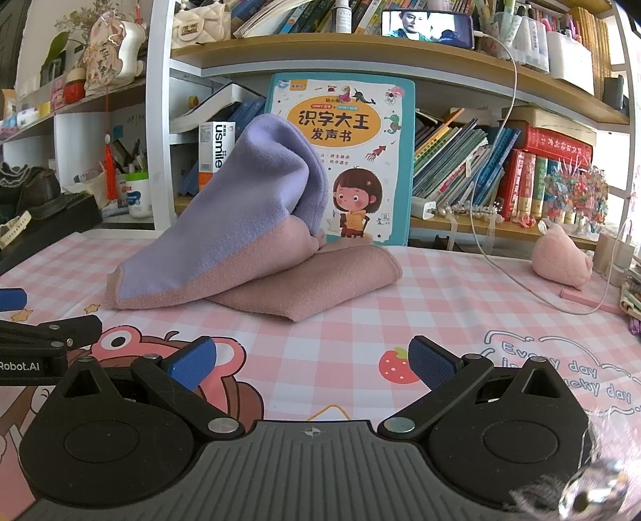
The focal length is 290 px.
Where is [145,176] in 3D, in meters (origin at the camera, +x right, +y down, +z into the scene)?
(-0.346, -0.190, 0.542)

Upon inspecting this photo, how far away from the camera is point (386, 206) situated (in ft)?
1.386

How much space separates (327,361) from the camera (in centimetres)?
21.7

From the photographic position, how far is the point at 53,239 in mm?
426

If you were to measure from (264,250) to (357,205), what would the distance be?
0.211 metres

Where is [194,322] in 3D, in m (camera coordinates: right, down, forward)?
(-0.105, 0.050, 0.254)

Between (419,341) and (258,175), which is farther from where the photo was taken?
(258,175)

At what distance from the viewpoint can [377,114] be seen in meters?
0.416

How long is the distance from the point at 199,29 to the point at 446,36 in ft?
1.352

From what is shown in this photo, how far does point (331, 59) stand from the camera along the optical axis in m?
0.460

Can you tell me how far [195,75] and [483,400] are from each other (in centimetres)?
66.5

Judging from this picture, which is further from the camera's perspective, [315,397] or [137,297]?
[137,297]

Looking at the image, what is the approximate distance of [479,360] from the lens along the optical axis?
0.256 feet

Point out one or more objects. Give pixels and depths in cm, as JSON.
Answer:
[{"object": "bench", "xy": [460, 304], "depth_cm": 29.1}, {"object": "pink plush toy", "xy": [561, 256], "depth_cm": 31.6}, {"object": "bookshelf", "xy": [400, 72], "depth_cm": 45.2}]

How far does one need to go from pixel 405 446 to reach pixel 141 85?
698 millimetres

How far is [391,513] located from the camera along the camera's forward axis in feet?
0.108

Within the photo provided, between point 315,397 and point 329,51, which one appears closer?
point 315,397

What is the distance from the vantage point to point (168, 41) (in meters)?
0.369
